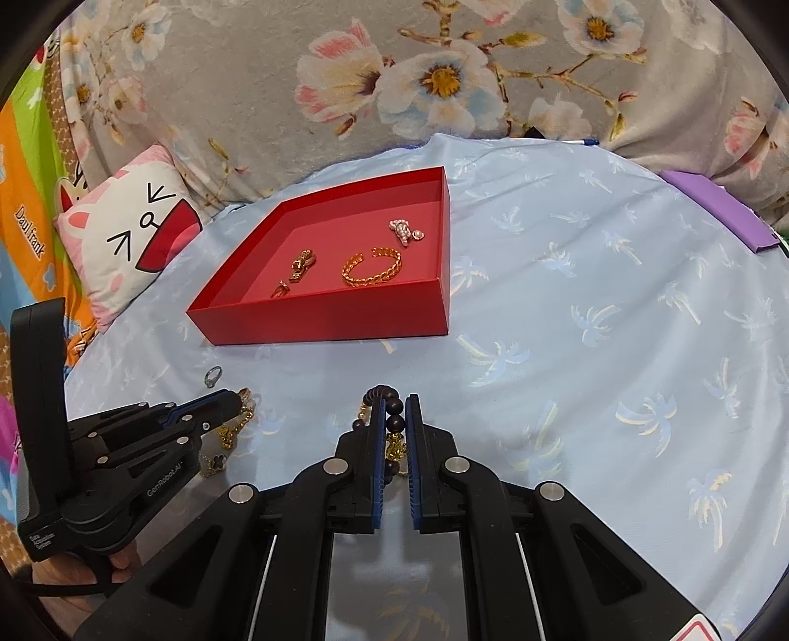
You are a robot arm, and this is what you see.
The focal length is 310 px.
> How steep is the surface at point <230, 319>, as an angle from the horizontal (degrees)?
Around 90°.
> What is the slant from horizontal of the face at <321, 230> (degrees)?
Around 3°.
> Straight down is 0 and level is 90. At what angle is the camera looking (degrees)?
Around 48°.
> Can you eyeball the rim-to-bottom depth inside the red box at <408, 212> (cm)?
Around 4.7 cm.
